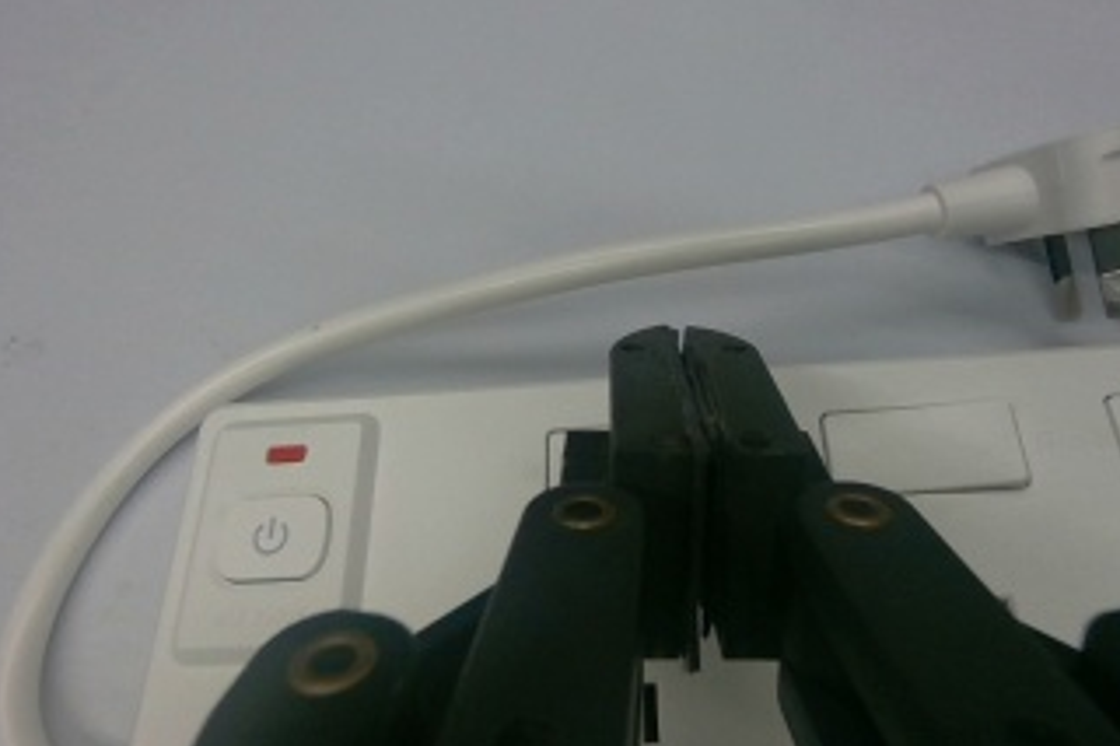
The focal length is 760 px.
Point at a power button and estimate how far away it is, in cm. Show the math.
Position in the image: (274, 530)
Edges: (222, 539), (327, 539)
Size in pixels = 327 - 222 = 105 px
True size ~ 1.7 cm
Depth = focal length * true size / size in pixels = 760 * 1.7 / 105 = 12.3 cm
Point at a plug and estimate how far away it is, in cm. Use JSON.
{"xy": [1114, 176], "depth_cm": 12.4}
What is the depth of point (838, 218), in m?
0.135
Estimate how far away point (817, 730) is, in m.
0.065
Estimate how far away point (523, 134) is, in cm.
18.8
